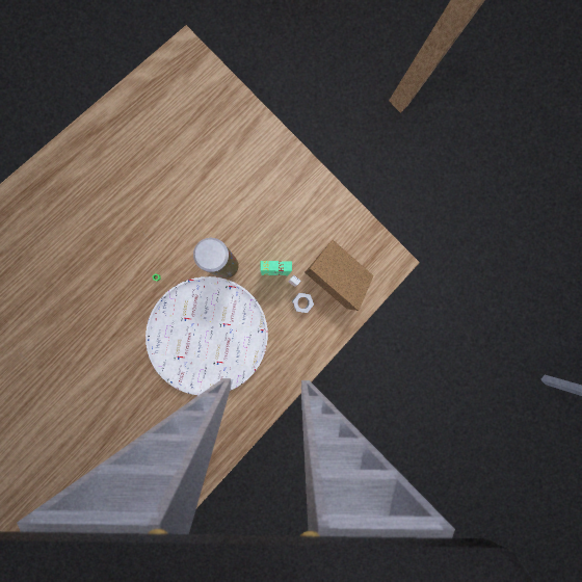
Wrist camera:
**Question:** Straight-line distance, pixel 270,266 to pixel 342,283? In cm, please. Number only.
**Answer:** 14.8

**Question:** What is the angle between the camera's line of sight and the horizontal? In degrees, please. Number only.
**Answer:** 84

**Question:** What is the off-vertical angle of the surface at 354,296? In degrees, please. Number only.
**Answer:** 54

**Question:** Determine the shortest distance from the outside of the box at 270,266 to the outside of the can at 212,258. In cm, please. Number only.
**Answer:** 4.8

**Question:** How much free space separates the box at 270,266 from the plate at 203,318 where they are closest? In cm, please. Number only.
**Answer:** 4.3

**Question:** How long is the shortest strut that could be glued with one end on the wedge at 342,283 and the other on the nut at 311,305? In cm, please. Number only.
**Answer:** 3.1

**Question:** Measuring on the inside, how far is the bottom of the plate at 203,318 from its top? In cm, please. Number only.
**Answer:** 2.0

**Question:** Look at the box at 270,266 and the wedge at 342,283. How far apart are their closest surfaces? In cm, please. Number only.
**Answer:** 3.6

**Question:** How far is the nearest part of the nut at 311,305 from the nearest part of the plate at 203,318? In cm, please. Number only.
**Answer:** 6.4

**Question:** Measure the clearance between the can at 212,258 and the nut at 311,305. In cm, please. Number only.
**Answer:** 13.0

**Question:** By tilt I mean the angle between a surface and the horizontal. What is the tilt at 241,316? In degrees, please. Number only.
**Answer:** 1

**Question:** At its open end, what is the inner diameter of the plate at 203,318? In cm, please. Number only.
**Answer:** 22.6

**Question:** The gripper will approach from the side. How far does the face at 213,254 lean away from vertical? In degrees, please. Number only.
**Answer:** 90

